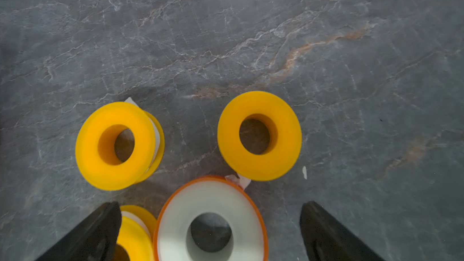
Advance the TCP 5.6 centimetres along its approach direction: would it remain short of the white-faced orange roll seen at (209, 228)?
No.
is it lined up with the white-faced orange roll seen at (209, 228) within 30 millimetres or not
No.
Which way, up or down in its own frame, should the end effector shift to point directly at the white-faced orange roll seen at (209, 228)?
Down.
